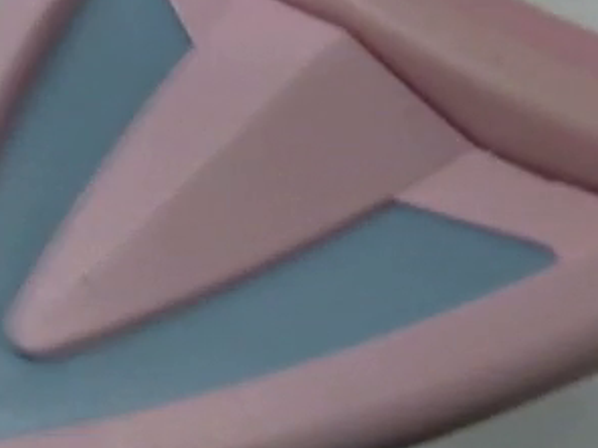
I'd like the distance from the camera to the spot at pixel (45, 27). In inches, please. 3.1 in
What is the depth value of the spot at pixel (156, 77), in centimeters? 8.1 cm
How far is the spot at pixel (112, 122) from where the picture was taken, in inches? 3.1 in
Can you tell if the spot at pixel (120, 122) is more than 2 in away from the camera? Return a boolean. true
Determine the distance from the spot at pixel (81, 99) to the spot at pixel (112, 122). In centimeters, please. 0.4 cm
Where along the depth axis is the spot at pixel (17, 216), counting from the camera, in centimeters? 7.7 cm
